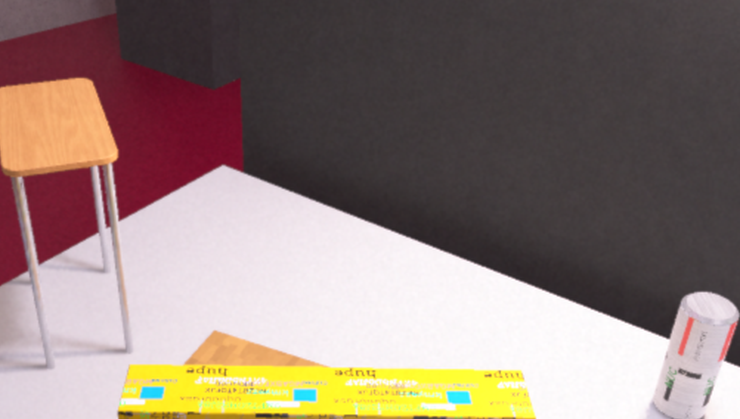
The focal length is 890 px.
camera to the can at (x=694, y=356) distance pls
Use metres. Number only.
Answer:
0.912
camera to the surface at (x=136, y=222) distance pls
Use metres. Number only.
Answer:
1.240
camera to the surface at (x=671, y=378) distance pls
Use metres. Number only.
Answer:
0.939
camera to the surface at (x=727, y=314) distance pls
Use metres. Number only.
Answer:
0.897
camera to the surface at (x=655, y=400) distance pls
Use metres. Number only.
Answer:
0.970
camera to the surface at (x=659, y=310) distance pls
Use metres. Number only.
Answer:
1.139
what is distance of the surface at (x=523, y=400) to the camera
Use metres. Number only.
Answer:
0.679
